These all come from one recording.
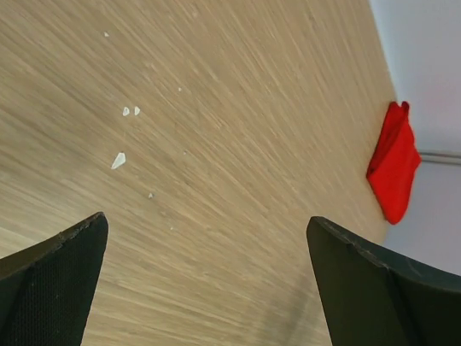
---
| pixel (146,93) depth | 11.3in. |
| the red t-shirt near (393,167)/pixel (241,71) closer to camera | Pixel (241,71). |
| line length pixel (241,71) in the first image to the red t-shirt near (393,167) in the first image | 20.8in. |
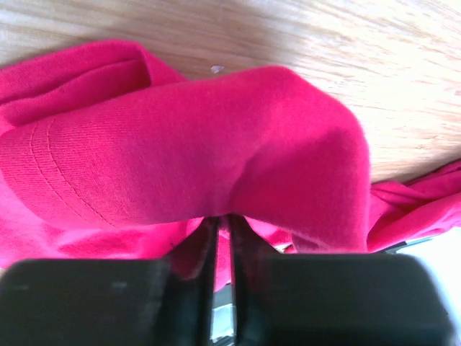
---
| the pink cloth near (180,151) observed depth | 3.6in. |
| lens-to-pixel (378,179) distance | 10.5in. |
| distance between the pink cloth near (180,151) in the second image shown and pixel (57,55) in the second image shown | 1.8in. |
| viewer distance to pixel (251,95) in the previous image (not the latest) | 15.5in. |
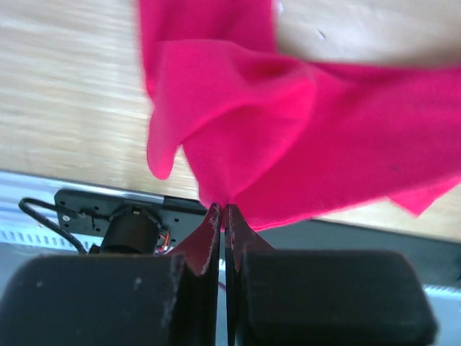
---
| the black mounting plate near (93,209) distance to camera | 14.1in. |
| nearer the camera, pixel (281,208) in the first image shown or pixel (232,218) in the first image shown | Pixel (232,218) in the first image shown. |
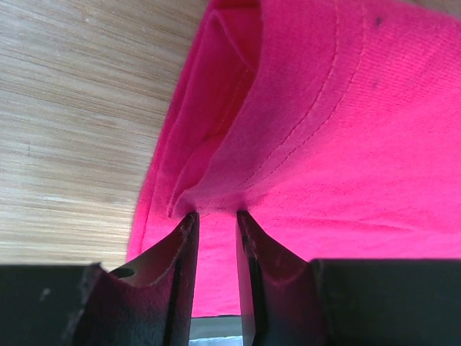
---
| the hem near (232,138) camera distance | 4.0in. |
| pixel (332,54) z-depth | 3.1in. |
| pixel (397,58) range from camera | 3.3in. |
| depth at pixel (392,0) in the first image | 23.8in. |
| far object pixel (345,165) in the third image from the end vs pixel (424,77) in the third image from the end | Pixel (424,77) in the third image from the end. |
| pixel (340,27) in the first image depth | 20.9in. |
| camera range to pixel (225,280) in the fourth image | 9.3in. |
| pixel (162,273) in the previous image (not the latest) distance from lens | 1.3in. |
